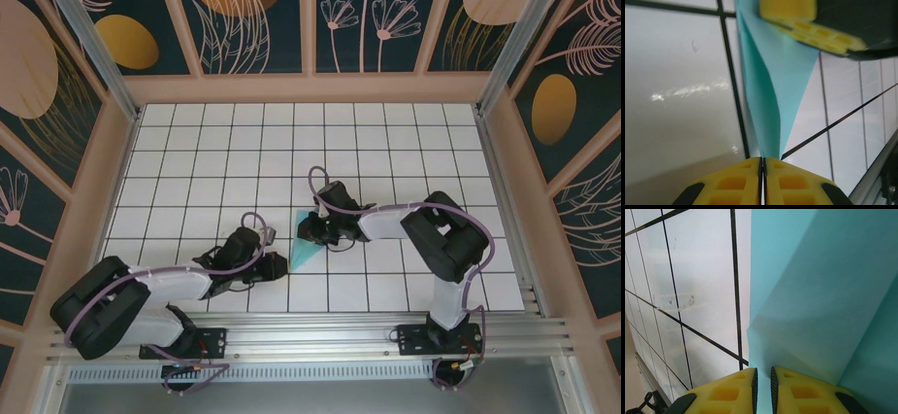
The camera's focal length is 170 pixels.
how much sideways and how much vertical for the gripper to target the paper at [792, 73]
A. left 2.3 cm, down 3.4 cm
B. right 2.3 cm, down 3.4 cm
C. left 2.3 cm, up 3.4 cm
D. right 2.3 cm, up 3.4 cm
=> D.
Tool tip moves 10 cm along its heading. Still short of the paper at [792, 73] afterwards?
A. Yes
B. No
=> B.
